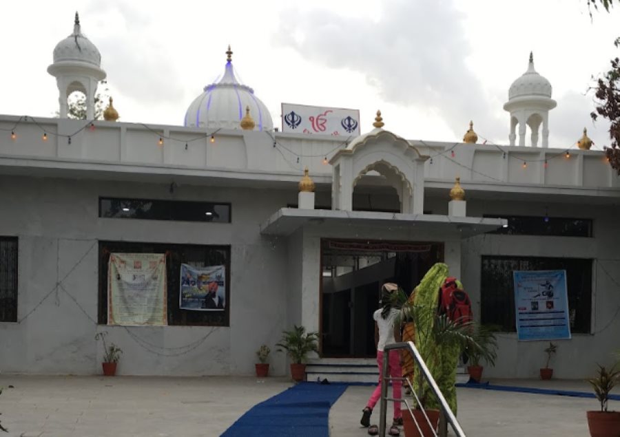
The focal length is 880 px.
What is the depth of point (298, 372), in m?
15.781
